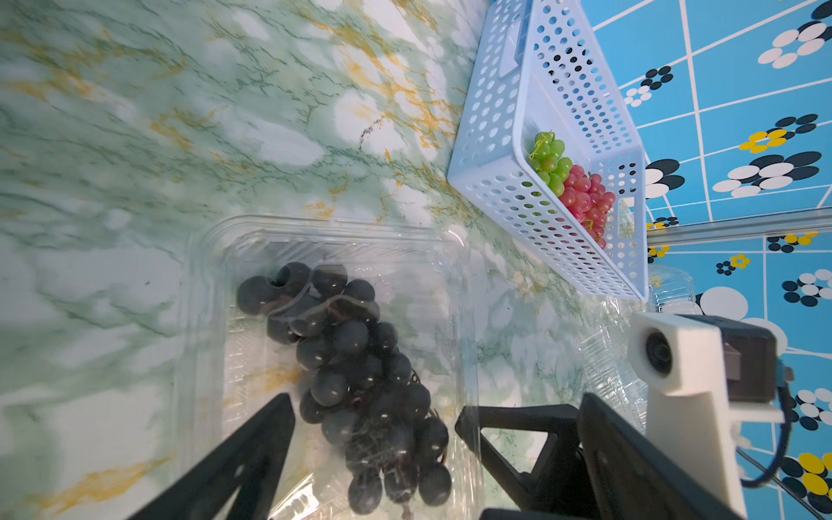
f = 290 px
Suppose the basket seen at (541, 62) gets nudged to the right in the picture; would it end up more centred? no
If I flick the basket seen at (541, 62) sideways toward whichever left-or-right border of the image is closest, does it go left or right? right
